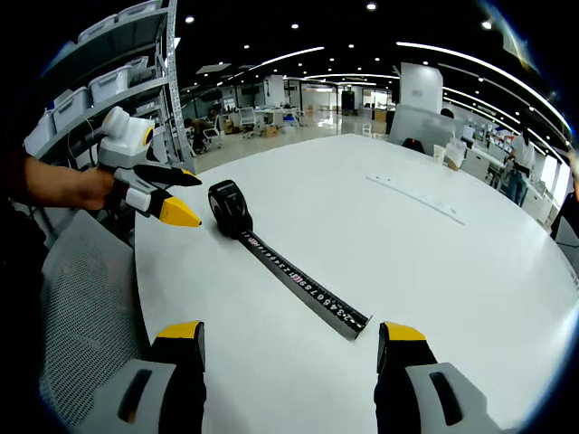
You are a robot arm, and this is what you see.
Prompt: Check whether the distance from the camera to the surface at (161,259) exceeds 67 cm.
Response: No

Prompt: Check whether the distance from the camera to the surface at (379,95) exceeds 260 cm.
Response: Yes

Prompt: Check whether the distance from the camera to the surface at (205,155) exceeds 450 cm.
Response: No

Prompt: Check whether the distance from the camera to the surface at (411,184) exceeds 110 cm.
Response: No

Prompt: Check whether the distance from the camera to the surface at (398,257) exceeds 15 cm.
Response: Yes

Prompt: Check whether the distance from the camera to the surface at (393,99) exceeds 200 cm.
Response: Yes

